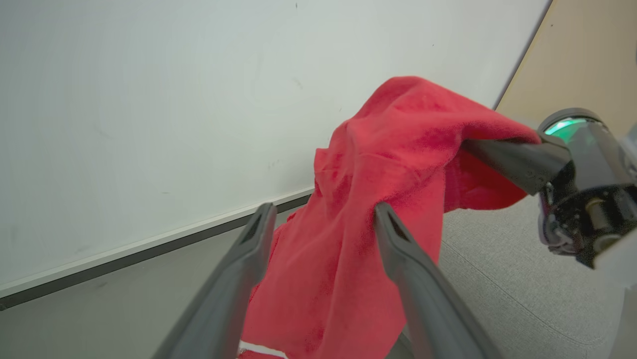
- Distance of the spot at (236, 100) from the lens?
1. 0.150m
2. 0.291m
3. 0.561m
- 3
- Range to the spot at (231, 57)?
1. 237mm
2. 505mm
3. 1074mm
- 2
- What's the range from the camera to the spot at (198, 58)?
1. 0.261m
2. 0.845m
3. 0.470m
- 3
